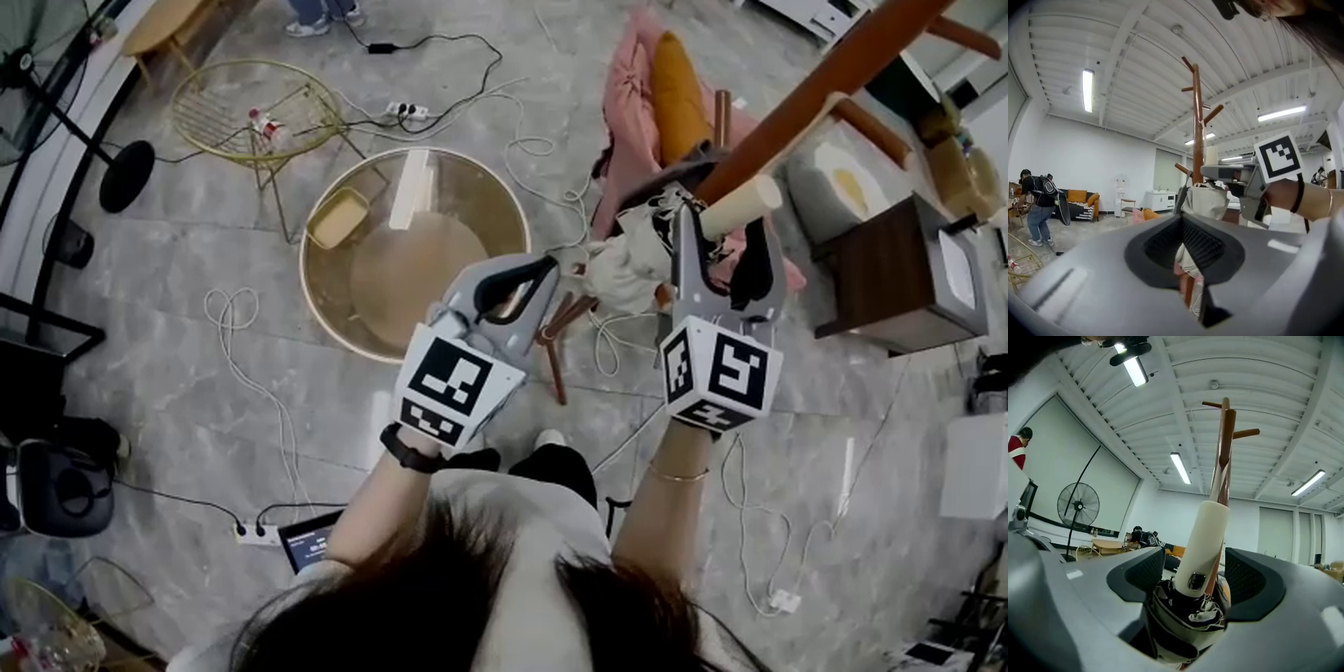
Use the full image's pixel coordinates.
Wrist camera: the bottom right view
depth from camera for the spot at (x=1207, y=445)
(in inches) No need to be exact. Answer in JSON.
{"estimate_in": 68}
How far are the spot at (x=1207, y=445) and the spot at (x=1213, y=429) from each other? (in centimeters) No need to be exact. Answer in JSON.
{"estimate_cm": 38}
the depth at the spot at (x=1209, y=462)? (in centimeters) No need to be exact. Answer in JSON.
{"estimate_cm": 215}
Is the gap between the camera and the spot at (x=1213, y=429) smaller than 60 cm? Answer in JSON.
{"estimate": false}
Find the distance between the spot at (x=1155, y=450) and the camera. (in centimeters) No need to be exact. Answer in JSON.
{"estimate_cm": 232}
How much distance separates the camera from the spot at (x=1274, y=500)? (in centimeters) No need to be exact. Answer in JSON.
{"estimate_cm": 233}
